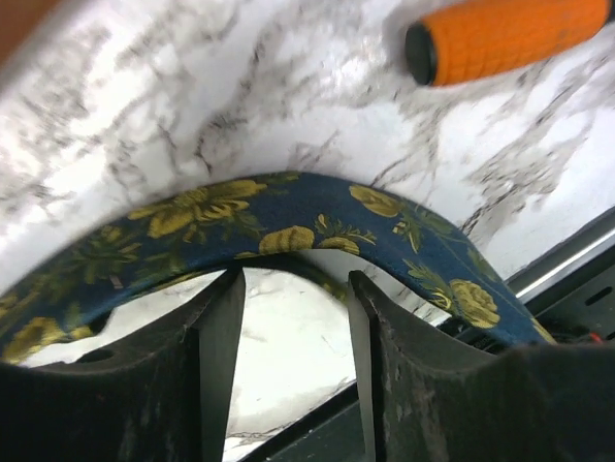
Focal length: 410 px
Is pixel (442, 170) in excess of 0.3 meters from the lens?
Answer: nope
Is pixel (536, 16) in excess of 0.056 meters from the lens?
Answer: yep
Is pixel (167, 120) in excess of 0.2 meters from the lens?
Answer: nope
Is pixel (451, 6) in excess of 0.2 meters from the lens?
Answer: nope
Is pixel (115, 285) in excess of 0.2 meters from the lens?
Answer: nope
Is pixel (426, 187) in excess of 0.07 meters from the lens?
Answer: yep
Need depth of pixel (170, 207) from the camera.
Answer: 0.149 meters from the camera.
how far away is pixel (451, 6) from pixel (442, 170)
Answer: Best guess: 0.066 meters.
